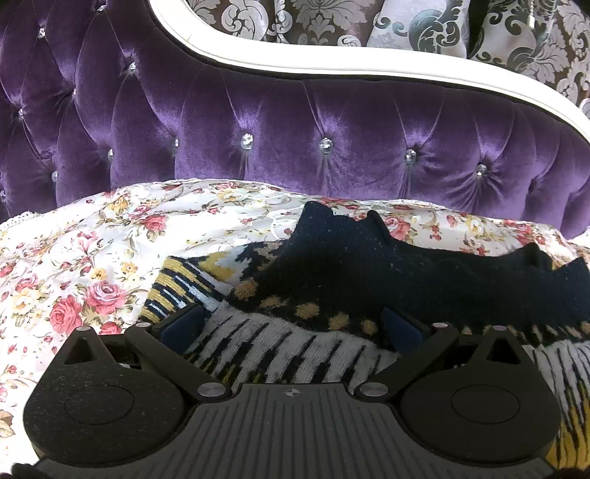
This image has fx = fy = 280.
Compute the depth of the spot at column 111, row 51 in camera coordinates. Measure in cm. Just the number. 21.8
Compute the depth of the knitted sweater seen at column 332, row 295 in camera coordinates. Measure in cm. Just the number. 13.5
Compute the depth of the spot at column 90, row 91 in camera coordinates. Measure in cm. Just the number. 23.2
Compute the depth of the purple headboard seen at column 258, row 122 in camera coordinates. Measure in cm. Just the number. 27.7
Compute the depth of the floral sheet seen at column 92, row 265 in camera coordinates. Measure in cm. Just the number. 15.0
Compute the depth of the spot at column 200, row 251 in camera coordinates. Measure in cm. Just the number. 17.8
